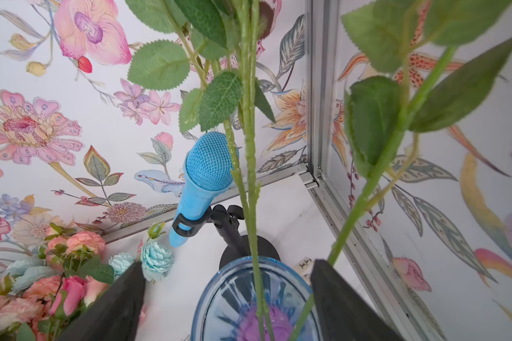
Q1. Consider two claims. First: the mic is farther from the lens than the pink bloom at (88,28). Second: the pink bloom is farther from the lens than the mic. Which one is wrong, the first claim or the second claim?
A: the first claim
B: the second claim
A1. A

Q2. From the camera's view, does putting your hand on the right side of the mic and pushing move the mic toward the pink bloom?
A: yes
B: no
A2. A

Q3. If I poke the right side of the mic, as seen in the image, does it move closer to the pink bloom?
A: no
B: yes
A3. B

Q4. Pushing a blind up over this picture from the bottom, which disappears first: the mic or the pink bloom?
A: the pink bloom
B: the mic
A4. B

